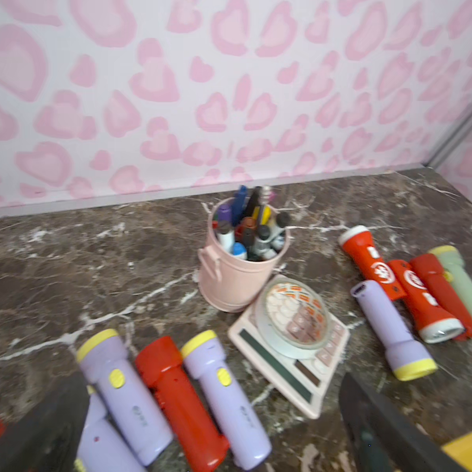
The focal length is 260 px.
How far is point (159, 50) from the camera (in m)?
0.344
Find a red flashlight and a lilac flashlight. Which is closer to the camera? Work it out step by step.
Red flashlight: at (203, 443), depth ≈ 24.8 cm
Lilac flashlight: at (411, 362), depth ≈ 31.6 cm
Comparison: 24.8 < 31.6
Answer: red flashlight
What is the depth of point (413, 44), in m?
0.452
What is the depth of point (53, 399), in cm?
7.8
